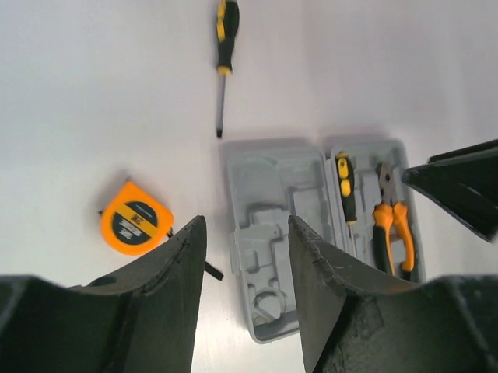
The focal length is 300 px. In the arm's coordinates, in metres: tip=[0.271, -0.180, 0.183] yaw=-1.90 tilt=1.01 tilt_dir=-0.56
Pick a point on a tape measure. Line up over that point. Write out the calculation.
Tape measure: at (135, 221)
Spot straight below the gripper: (189, 220)
Offset right in the picture ≈ -0.052 m
Offset up in the picture ≈ -0.001 m
Picture right, in the arm's axes = (cos(yaw), sin(yaw)) = (cos(-1.90), sin(-1.90)) = (-0.323, -0.946)
Picture up, in the arm's axes = (-sin(yaw), cos(yaw)) = (0.946, -0.323)
Move = offset right × picture right + offset up × picture up = -0.052 × (-0.323, -0.946) + (-0.001) × (0.946, -0.323) = (0.016, 0.050) m
Goal = tip + move = (0.271, -0.180) + (0.016, 0.050) = (0.287, -0.130) m
Length of the move = √(0.016² + 0.050²) = 0.052 m
Lined up before the move (within 0.02 m)? 0.052 ≥ 0.02, so no
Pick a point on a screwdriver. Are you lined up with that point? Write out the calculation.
Screwdriver: at (227, 21)
Spot straight below the gripper: (189, 220)
Offset right in the picture ≈ 0.034 m
Offset up in the picture ≈ 0.215 m
Picture right, in the arm's axes = (cos(yaw), sin(yaw)) = (cos(-1.90), sin(-1.90)) = (-0.323, -0.946)
Picture up, in the arm's axes = (-sin(yaw), cos(yaw)) = (0.946, -0.323)
Move = offset right × picture right + offset up × picture up = 0.034 × (-0.323, -0.946) + 0.215 × (0.946, -0.323) = (0.192, -0.102) m
Goal = tip + move = (0.271, -0.180) + (0.192, -0.102) = (0.463, -0.282) m
Length of the move = √(0.192² + (-0.102)²) = 0.217 m
Lined up (within 0.02 m)? 0.217 ≥ 0.02, so no
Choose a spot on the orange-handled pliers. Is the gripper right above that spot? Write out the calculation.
Orange-handled pliers: at (391, 211)
Spot straight below the gripper: (189, 220)
Offset right in the picture ≈ 0.253 m
Offset up in the picture ≈ 0.008 m
Picture right, in the arm's axes = (cos(yaw), sin(yaw)) = (cos(-1.90), sin(-1.90)) = (-0.323, -0.946)
Picture up, in the arm's axes = (-sin(yaw), cos(yaw)) = (0.946, -0.323)
Move = offset right × picture right + offset up × picture up = 0.253 × (-0.323, -0.946) + 0.008 × (0.946, -0.323) = (-0.074, -0.242) m
Goal = tip + move = (0.271, -0.180) + (-0.074, -0.242) = (0.197, -0.422) m
Length of the move = √((-0.074)² + (-0.242)²) = 0.253 m
Lined up (within 0.02 m)? 0.253 ≥ 0.02, so no
